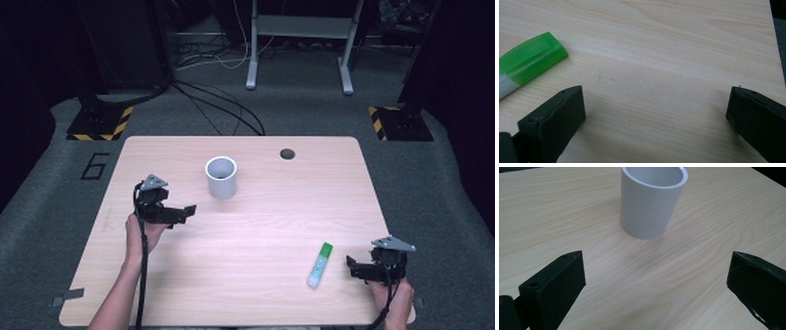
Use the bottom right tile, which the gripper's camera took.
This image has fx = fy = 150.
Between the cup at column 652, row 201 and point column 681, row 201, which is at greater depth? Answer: point column 681, row 201
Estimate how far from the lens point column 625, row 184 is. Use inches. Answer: 7.4
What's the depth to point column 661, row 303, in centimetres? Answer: 18.7
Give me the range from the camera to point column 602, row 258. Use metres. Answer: 0.211
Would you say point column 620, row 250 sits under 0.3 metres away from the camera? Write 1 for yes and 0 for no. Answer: 1
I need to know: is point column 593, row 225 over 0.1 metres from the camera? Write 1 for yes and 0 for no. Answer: 1
